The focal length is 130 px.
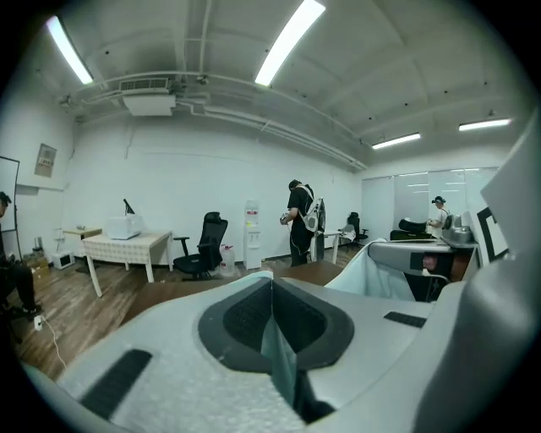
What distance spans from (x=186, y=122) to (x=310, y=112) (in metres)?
2.68

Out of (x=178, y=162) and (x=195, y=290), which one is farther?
(x=178, y=162)

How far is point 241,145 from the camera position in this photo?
7.771ft

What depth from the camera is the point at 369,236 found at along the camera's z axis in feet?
11.55

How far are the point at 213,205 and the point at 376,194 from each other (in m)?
4.58

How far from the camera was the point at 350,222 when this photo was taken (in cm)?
375.9

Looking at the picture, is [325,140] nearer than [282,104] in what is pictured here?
No

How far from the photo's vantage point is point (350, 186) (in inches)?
150.19

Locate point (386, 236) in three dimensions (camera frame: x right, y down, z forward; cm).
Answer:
(346.2, 66.8, 301.1)

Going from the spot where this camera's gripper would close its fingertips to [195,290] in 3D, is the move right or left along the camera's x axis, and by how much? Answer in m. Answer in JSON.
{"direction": "left", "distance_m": 0.353}

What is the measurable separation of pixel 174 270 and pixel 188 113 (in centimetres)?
298.9

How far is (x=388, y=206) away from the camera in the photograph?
302.2 centimetres

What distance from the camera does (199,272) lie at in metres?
1.30

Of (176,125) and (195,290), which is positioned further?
(176,125)

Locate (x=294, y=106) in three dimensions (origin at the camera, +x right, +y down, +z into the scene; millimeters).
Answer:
(522, -2330, 2256)

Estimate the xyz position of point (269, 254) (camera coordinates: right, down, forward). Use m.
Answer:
(-0.025, 0.888, 2.690)

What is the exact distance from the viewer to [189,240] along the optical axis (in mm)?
2043

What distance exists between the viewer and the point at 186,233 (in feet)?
6.63

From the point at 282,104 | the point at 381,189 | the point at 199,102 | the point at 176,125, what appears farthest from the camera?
the point at 381,189

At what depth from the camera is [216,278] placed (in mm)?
1797

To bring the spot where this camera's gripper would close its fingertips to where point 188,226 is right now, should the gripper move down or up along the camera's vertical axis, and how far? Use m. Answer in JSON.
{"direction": "down", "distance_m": 0.164}

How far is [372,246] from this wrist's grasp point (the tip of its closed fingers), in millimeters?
138

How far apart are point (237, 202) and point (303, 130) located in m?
2.30

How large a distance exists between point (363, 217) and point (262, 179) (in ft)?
11.93

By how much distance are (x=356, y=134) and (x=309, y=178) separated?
1540mm

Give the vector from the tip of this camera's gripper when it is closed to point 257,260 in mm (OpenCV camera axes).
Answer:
(-256, 847, 2250)

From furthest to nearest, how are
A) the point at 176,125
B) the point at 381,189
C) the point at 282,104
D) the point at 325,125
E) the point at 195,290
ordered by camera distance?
the point at 381,189
the point at 325,125
the point at 282,104
the point at 176,125
the point at 195,290
